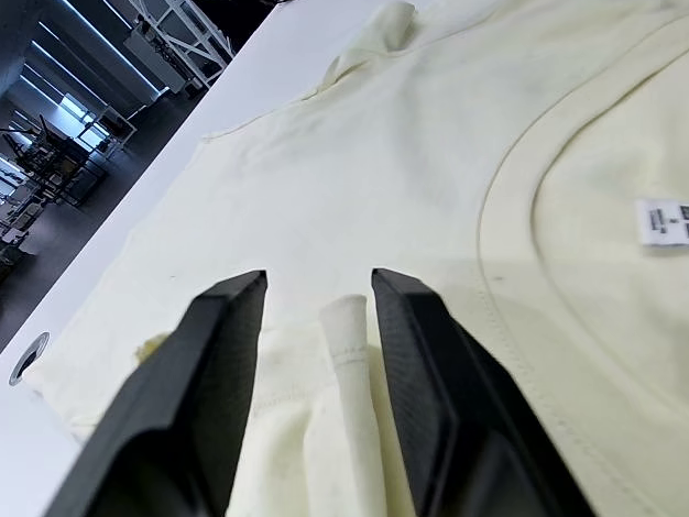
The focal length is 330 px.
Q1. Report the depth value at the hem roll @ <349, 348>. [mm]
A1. 113

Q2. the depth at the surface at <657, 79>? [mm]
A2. 153

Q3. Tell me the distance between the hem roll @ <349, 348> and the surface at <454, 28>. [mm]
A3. 290

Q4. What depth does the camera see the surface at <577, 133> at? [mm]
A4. 158

